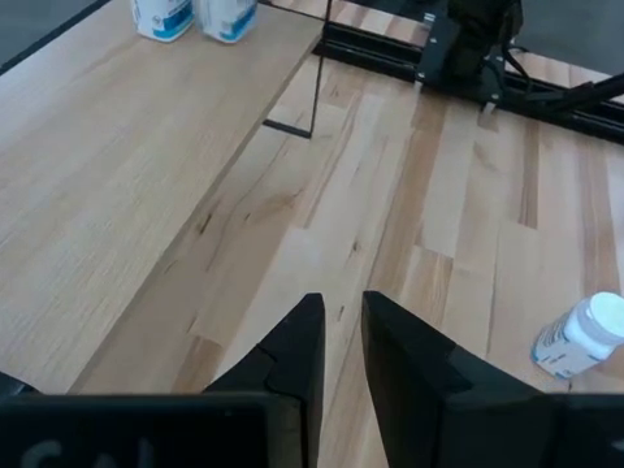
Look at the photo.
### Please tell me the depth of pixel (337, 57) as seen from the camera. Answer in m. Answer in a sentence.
It's about 0.649 meters away.

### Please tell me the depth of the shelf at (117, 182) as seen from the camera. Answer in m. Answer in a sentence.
It's about 0.268 meters away.

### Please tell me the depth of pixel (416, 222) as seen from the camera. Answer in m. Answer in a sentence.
It's about 0.473 meters away.

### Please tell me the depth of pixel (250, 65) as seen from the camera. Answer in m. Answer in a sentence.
It's about 0.361 meters away.

